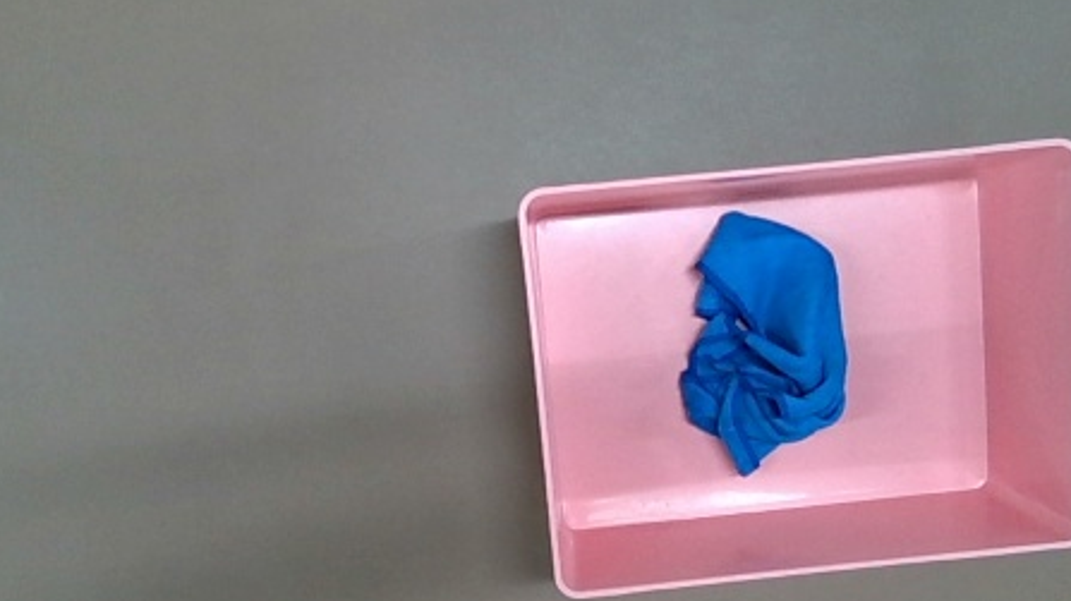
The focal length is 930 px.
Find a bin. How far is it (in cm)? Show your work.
Position in the image: (806, 549)
Endpoints: (797, 169), (835, 567)
Size in the image = √((835 − 797)² + (567 − 169)²) = 400 px
Actual size ≈ 25.5 cm
Depth = focal length × actual size ÷ size in the image = 930 × 25.5 ÷ 400 = 59.3 cm
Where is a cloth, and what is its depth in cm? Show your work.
Position in the image: (767, 341)
Endpoints: (752, 471), (784, 227)
Size in the image = √((784 − 752)² + (471 − 227)²) = 246 px
Actual size ≈ 16.2 cm
Depth = focal length × actual size ÷ size in the image = 930 × 16.2 ÷ 246 = 61.2 cm
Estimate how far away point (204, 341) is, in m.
0.629
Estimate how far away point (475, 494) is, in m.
0.644
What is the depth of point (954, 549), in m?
0.568
